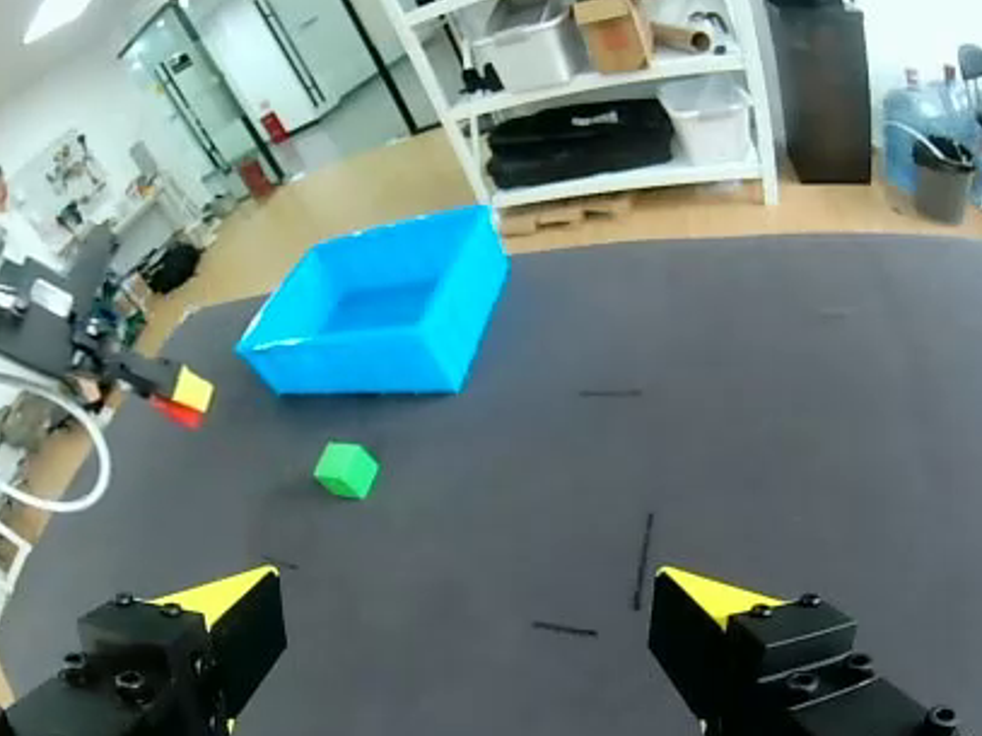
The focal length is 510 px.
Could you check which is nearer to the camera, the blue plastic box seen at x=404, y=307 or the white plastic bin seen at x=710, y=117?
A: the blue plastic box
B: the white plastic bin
A
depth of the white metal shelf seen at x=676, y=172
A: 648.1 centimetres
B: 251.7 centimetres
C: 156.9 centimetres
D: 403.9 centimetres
C
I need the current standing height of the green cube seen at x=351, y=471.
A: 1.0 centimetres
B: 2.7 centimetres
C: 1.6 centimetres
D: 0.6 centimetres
B
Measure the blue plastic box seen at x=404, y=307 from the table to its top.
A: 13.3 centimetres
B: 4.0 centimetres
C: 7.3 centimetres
C
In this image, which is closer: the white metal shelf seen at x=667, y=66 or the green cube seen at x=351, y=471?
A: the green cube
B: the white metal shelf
A
